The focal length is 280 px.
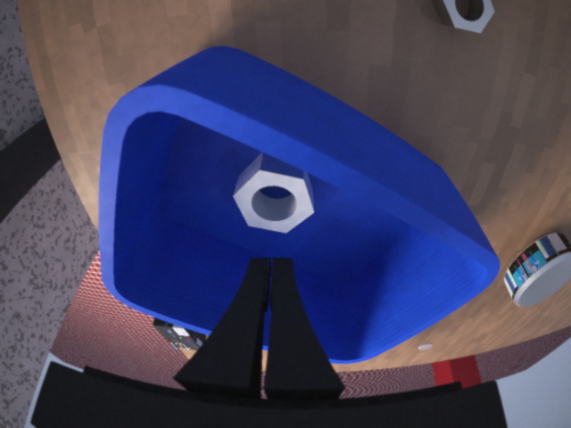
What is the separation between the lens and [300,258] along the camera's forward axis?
209 millimetres

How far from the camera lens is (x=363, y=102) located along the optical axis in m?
0.13

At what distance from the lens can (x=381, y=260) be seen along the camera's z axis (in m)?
0.20

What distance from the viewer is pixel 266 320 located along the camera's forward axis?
0.559 feet

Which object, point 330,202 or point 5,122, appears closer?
point 330,202

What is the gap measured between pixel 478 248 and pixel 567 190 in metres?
0.18

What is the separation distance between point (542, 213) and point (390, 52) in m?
0.20

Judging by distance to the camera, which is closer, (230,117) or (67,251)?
(230,117)

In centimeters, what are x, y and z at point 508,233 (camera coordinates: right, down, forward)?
(19.1, 1.6, 19.0)

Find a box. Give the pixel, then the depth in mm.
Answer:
[179, 335], 280 mm

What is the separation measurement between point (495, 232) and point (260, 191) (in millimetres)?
193

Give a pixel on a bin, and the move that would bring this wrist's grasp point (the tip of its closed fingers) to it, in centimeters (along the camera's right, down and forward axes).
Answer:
(334, 251), offset (4.1, 0.7, 8.3)

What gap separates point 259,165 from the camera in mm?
141

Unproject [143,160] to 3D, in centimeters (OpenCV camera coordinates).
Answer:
(-5.8, -2.2, 10.3)

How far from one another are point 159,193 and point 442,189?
164mm

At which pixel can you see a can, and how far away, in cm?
[539, 269], 17.5 cm

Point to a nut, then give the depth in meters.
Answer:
(268, 207), 0.166 meters

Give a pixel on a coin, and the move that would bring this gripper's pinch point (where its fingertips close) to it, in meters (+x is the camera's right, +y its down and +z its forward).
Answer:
(425, 346), offset (0.203, 0.166, 0.215)

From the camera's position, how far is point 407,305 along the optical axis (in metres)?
0.16

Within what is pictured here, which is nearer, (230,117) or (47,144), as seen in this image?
(230,117)

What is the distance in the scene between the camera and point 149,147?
10.4 centimetres

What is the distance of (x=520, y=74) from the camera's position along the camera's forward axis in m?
0.11
